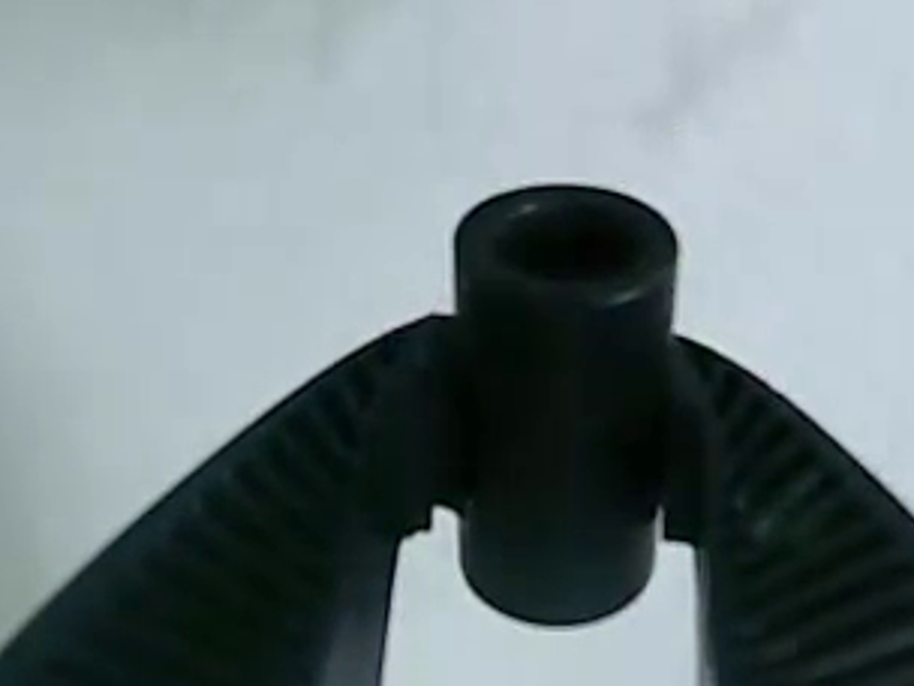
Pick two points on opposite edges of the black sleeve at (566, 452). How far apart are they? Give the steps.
Physical size ≈ 4.4 cm
Endpoints: (566, 188), (566, 624)
Size in pixels = 624 - 188 = 436 px
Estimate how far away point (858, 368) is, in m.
0.23
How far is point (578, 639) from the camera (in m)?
0.22
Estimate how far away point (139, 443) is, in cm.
20.2
